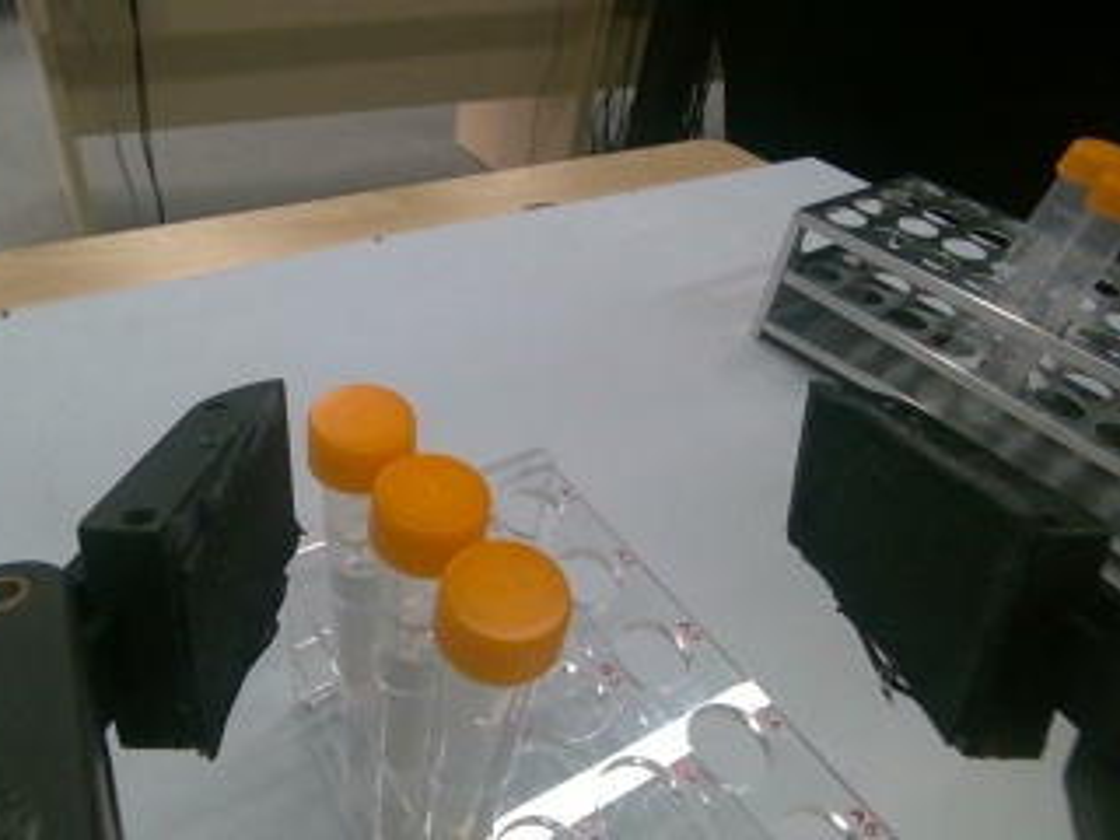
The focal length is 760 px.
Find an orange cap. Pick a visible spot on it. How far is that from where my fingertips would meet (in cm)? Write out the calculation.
Where the fingertips would meet: pixel (532, 434), depth ~ 11.2 cm
Orange cap: pixel (505, 603), depth ~ 11.4 cm
Ahead = object depth - fingertip depth = 11.4 - 11.2 = 0.2 cm
Right of the fingertips ~ -0.4 cm
Down from the fingertips ~ 2.6 cm
Total distance = sqrt(ahead**2 + right**2 + down**2) = sqrt(0.2**2 + (-0.4)**2 + 2.6**2) = 2.6 cm
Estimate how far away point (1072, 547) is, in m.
0.07
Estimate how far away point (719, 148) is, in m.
0.68
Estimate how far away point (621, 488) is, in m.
0.31
